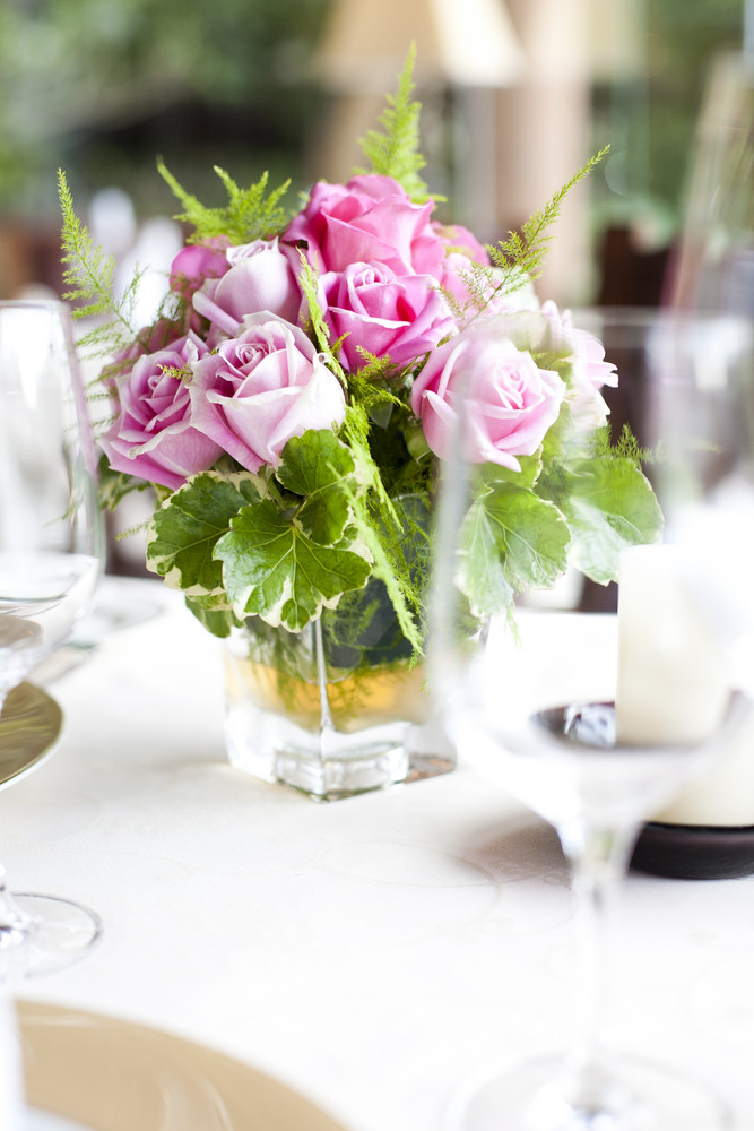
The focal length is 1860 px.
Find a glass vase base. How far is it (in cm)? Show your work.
Location: (329, 753)
Endpoints: (227, 744), (451, 765)
Span in pixels = sqrt((451 - 227)^2 + (765 - 744)^2) = 225 px
Actual span: about 10.2 cm
Distance = focal length * actual span / span in pixels = 1860 * 10.2 / 225 = 84.3 cm
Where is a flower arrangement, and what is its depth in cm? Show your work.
Location: (354, 397)
Endpoints: (69, 298), (648, 483)
Span in pixels = sqrt((648 - 69)^2 + (483 - 298)^2) = 608 px
Actual span: about 25.6 cm
Distance = focal length * actual span / span in pixels = 1860 * 25.6 / 608 = 78.3 cm
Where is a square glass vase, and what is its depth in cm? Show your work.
Location: (331, 704)
Endpoints: (225, 676), (440, 731)
Span in pixels = sqrt((440 - 225)^2 + (731 - 676)^2) = 222 px
Actual span: about 10.0 cm
Distance = focal length * actual span / span in pixels = 1860 * 10.0 / 222 = 83.8 cm
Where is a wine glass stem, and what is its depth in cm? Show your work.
Location: (595, 947)
Endpoints: (590, 1091), (599, 829)
Span in pixels = sqrt((599 - 590)^2 + (1091 - 829)^2) = 262 px
Actual span: about 8.6 cm
Distance = focal length * actual span / span in pixels = 1860 * 8.6 / 262 = 61.1 cm
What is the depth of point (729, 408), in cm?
61.3
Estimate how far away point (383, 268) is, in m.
0.793
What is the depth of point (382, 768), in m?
0.842
